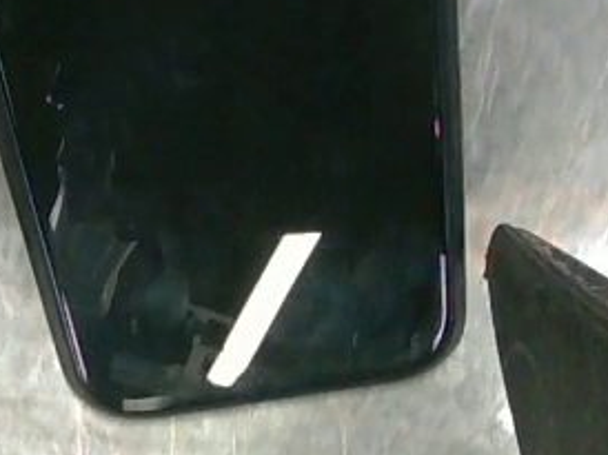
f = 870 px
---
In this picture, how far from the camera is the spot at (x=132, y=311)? 160 mm
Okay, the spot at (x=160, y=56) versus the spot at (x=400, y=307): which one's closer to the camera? the spot at (x=160, y=56)
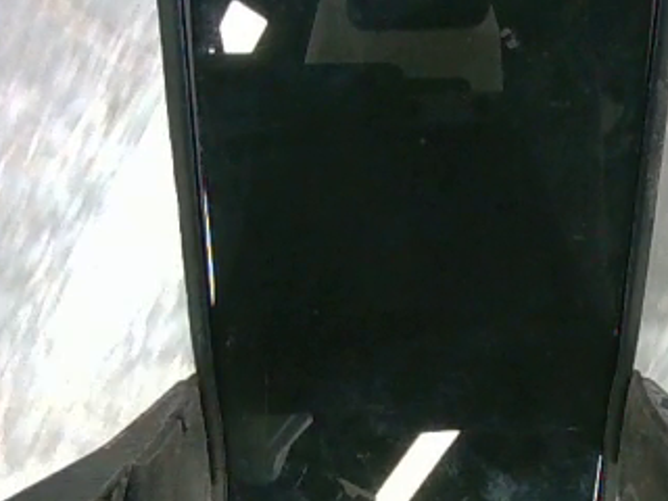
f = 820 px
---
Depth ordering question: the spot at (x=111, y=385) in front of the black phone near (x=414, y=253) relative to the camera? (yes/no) no
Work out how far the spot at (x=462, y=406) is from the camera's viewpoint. 137 mm
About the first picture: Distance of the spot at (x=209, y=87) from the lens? 141 mm
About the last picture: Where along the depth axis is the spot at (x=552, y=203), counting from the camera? 125 mm
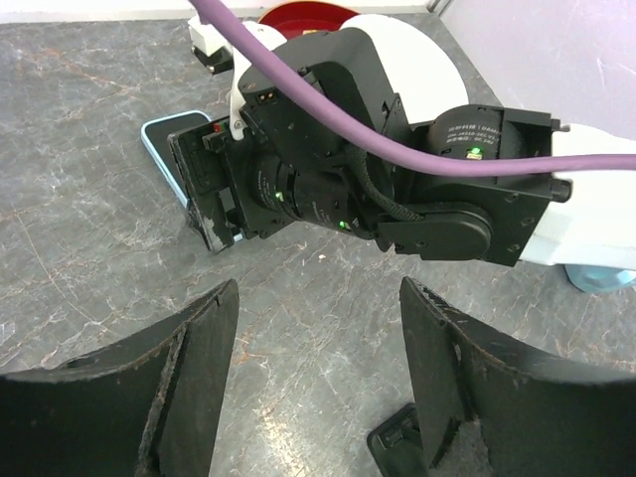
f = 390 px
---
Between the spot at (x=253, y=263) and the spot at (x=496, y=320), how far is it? 314 mm
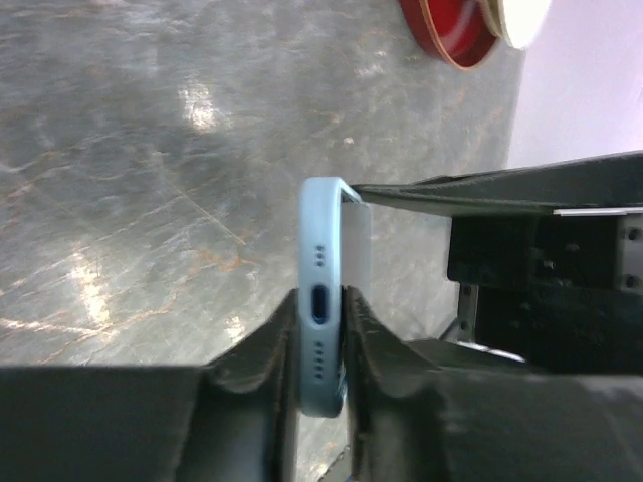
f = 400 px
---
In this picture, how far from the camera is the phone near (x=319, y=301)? 111 mm
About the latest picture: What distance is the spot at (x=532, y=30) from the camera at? 423 mm
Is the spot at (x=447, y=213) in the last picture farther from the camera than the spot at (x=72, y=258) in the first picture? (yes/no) yes
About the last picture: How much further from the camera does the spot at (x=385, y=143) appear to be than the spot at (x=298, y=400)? 248 mm
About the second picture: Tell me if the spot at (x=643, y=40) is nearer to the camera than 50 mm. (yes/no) no
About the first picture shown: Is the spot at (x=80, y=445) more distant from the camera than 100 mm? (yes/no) yes
